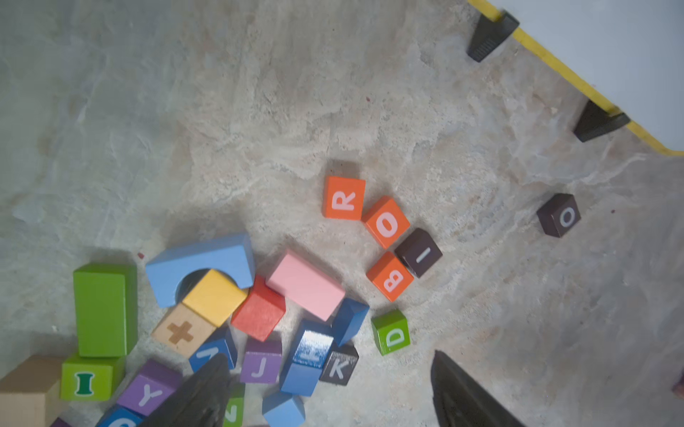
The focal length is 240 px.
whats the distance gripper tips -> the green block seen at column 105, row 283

15.8cm.

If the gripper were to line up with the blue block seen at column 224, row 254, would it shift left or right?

Left.

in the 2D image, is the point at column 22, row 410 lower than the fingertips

Yes.

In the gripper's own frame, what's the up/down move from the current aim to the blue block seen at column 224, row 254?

Up: 0.3cm.

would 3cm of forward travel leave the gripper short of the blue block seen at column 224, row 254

Yes.

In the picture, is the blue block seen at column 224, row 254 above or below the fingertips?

Above.

